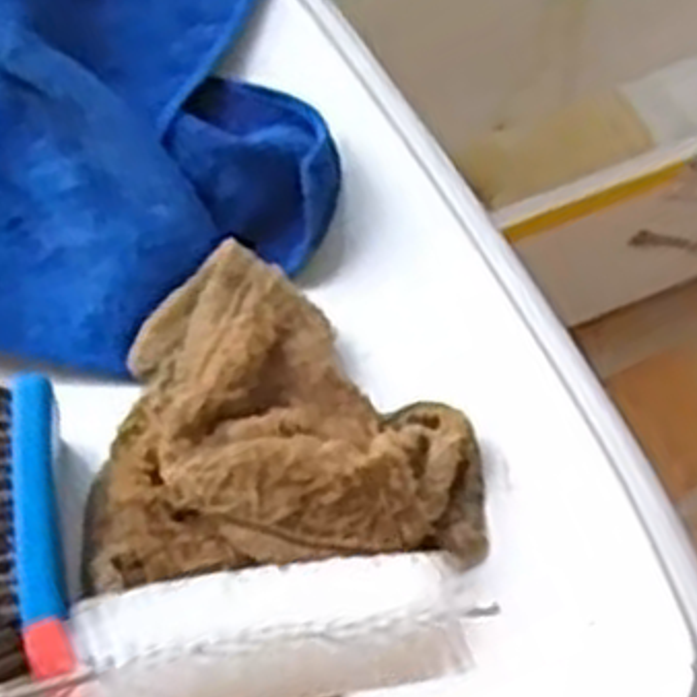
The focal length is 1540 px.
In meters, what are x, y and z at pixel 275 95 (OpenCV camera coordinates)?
(-0.025, -0.086, 0.531)

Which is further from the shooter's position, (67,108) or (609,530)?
(67,108)

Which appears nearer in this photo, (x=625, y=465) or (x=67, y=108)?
(x=625, y=465)

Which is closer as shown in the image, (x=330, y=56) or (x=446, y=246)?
(x=446, y=246)

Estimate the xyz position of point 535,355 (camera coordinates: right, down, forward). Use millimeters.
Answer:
(57, 2, 471)

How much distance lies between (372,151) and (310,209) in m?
0.045

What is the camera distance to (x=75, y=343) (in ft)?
1.586

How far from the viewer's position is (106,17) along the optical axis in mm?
563

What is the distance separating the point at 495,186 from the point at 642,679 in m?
0.613

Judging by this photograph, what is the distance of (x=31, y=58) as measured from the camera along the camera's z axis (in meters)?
0.502

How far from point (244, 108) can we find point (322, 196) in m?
0.058

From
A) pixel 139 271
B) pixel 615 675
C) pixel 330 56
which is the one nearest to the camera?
pixel 615 675

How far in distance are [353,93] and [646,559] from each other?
0.199m

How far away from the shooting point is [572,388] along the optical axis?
1.529ft

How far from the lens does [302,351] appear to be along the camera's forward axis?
45.8 cm

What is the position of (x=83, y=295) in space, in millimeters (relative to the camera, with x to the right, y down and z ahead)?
(-82, -16, 487)

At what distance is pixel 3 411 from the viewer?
1.449 ft

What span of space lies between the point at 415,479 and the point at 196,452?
6.0 centimetres

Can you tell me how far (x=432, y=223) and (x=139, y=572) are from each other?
0.156 meters

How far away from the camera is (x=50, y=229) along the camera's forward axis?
19.60 inches

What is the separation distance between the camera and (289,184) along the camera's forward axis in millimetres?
496

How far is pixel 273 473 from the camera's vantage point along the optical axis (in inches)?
16.36

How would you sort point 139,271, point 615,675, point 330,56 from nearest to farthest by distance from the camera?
1. point 615,675
2. point 139,271
3. point 330,56
